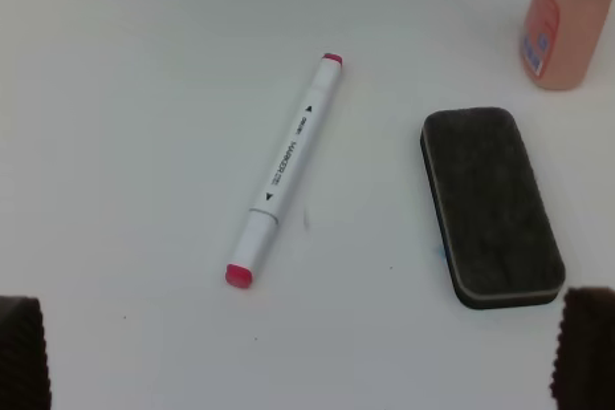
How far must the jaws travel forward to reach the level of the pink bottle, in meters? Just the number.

0.319

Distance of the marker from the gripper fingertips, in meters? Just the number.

0.310

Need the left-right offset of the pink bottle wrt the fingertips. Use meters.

right by 0.155

